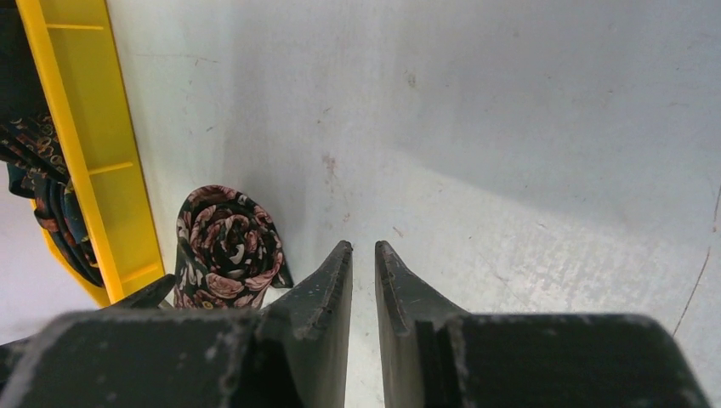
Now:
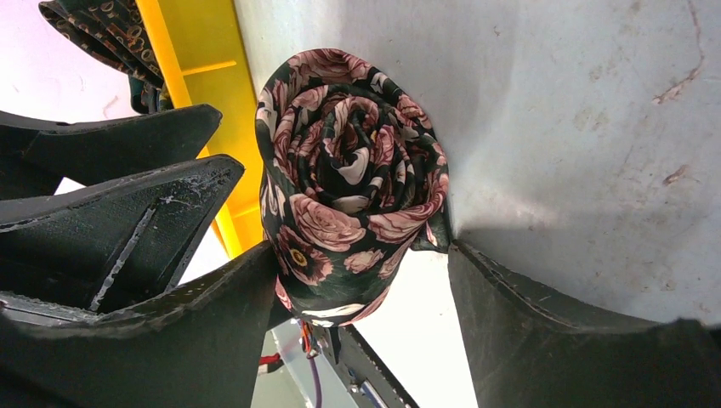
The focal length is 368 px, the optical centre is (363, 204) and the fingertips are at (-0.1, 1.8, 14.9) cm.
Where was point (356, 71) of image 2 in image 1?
[228, 195]
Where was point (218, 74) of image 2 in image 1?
[117, 172]
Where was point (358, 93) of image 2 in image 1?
[233, 208]
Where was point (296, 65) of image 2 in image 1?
[192, 199]
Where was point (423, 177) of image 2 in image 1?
[271, 253]
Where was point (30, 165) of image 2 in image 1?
out of view
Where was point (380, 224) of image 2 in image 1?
[250, 283]
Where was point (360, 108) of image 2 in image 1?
[238, 220]
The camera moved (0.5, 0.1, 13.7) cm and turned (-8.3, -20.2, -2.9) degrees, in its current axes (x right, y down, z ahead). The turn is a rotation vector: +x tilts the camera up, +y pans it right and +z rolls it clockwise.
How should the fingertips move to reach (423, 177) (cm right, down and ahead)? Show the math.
In image 1: (271, 253)
Lens distortion: small, but there's too little parallax to triangulate reliably
Depth by eye ≈ 13.0 cm
Right of the camera = (x - centre x) * depth / focal length = (423 - 363) * 13.0 / 368 = 2.1 cm
Down from the camera = (y - centre y) * depth / focal length = (177 - 204) * 13.0 / 368 = -1.0 cm
From the fingertips = (right, down, depth) - fingertips = (2.1, -1.0, 13.0) - (-0.1, 1.8, 14.9) = (2.2, -2.8, -1.9) cm
Between the fingers? no
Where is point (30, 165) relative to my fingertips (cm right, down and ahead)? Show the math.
In image 1: out of view, so can't triangulate
Depth by eye ≈ 19.3 cm
Right of the camera ≈ -17.8 cm
Down from the camera ≈ -2.1 cm
From the fingertips = (right, down, depth) - fingertips = (-17.8, -2.1, 19.3) - (-0.1, 1.8, 14.9) = (-17.7, -3.9, 4.4) cm
Between the fingers? no
